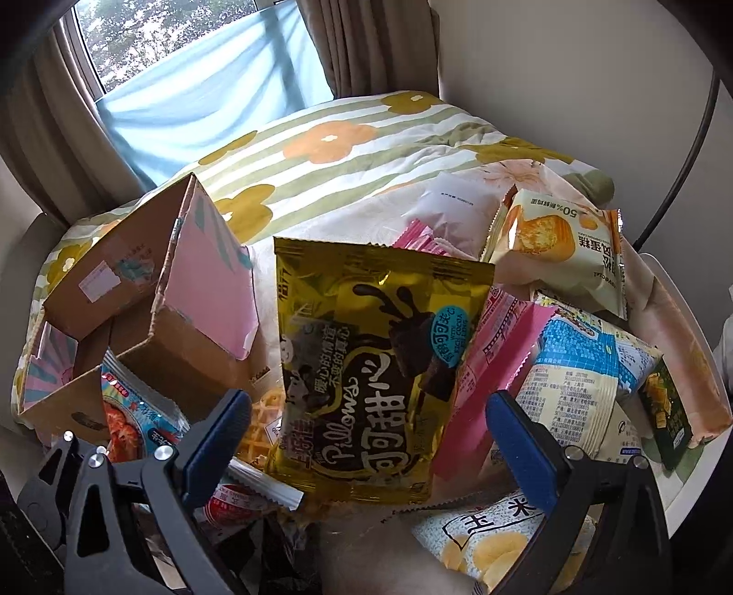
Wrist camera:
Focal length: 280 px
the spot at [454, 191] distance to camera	21.9 cm
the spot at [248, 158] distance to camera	78.5 cm
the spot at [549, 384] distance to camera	11.1 cm
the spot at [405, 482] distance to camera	10.8 cm
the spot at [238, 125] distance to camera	106.4 cm
